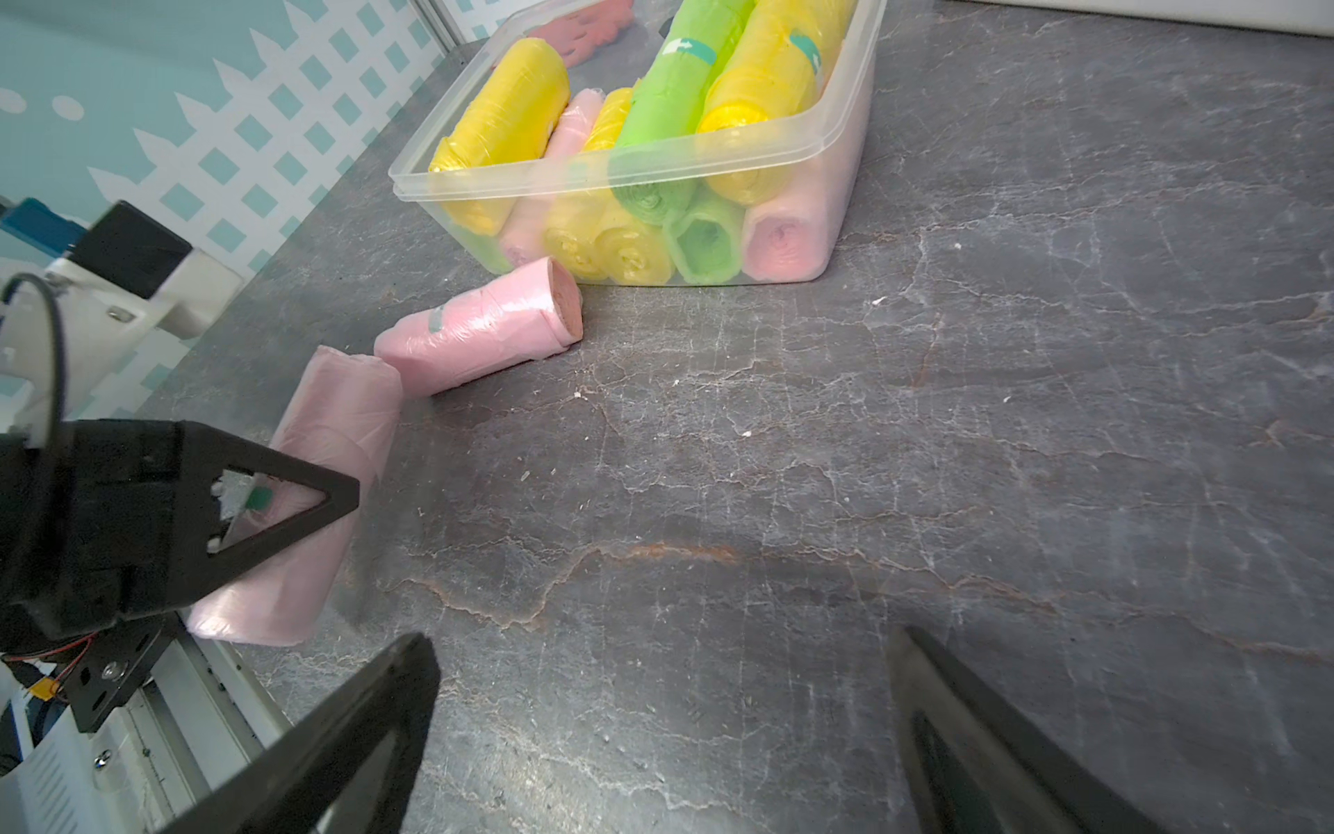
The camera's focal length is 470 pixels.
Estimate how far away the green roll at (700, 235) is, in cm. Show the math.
Real size ≈ 4.3 cm
Edges: (665, 235), (741, 237)
Size in the image = √((741 - 665)² + (237 - 235)²) = 76 px
Distance from the camera = focal length · real size / size in the image = 470 · 4.3 / 76 = 26.6 cm
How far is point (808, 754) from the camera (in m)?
0.167
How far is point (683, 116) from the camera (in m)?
0.232
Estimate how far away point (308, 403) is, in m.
0.246
